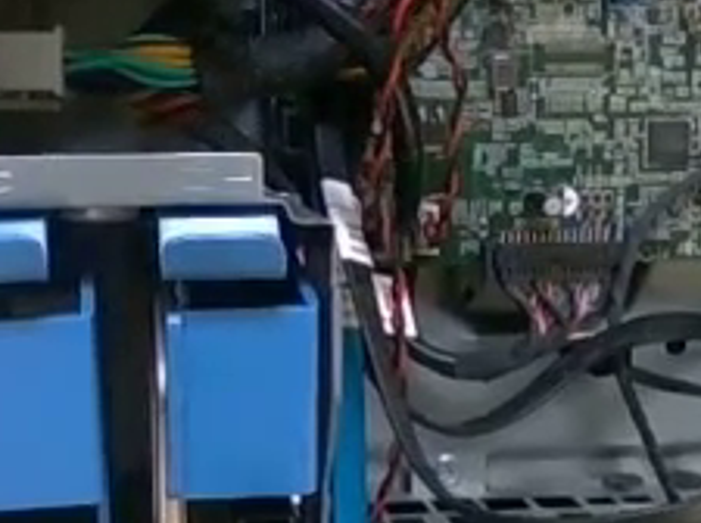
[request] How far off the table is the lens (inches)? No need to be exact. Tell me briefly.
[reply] The camera is 12in above the table.
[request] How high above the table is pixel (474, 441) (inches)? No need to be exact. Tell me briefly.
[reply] Pixel (474, 441) is 0in above the table.
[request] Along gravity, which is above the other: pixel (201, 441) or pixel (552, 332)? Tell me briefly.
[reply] The one that's higher is pixel (201, 441).
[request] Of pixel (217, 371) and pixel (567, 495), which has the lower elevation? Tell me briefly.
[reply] The one that's lower is pixel (567, 495).
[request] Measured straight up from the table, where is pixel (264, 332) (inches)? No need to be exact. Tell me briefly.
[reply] Pixel (264, 332) is 6in above the table.
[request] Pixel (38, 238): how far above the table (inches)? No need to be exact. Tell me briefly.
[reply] Relative to the table, the height of pixel (38, 238) is 6in.
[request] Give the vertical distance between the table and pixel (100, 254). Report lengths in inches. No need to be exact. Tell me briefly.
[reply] Measured up from the table, pixel (100, 254) is at 6in.
